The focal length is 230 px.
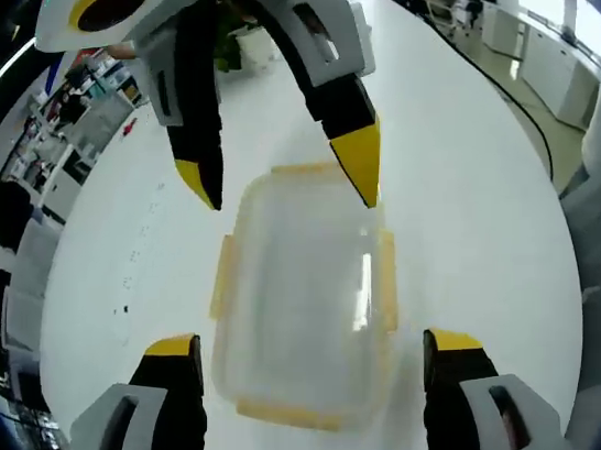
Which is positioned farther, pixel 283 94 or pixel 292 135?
pixel 283 94

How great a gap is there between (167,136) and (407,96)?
19.13 inches

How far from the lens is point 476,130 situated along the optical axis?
234 mm

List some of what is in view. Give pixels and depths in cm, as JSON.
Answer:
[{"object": "container", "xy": [303, 298], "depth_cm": 20.0}]

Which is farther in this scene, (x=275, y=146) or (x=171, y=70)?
(x=275, y=146)

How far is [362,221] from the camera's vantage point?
0.219 m

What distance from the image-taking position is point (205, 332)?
20.6 centimetres

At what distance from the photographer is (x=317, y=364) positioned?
169mm

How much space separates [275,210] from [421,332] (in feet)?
0.616

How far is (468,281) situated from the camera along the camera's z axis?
16.3cm

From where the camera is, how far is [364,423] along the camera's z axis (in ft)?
0.435

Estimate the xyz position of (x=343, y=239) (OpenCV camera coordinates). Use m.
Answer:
(0.041, 0.013, 0.216)

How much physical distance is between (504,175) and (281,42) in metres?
0.282

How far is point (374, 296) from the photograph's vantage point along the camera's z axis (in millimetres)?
184

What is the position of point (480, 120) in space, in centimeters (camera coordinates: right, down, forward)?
(26.1, -15.5, 24.0)

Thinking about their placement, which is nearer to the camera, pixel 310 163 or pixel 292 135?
pixel 310 163

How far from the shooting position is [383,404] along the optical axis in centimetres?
13.7

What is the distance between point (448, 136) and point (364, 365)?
278mm
